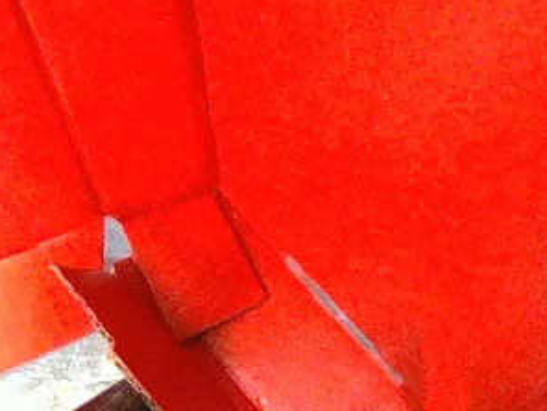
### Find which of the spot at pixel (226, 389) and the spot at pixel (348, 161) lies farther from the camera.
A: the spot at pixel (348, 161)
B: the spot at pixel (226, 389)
B

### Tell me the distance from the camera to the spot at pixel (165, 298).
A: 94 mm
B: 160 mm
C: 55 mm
B

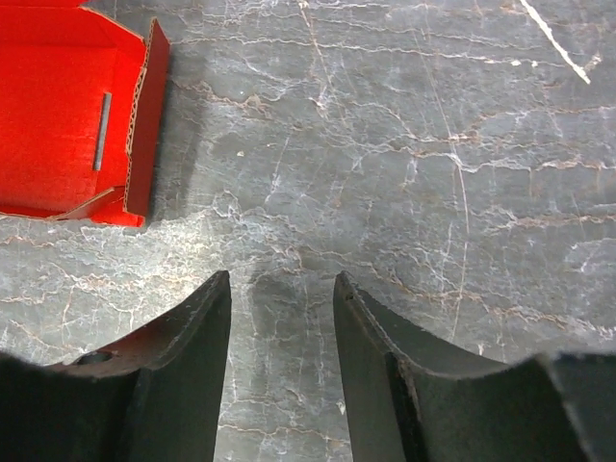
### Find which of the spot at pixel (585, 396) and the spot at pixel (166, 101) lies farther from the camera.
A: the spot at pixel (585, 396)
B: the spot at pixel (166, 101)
B

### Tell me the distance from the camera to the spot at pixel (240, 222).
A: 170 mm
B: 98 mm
A

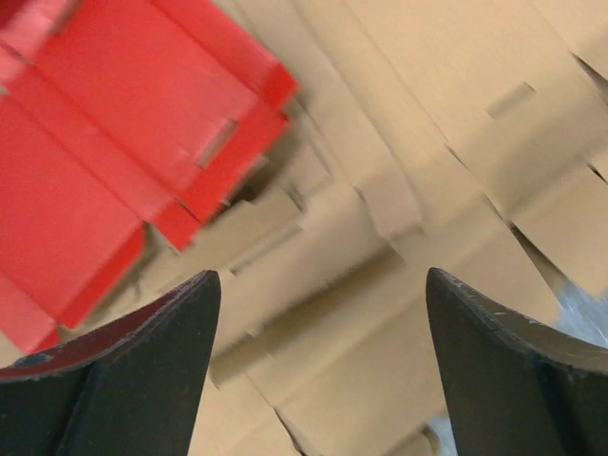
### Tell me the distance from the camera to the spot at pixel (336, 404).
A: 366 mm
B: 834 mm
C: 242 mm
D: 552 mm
C

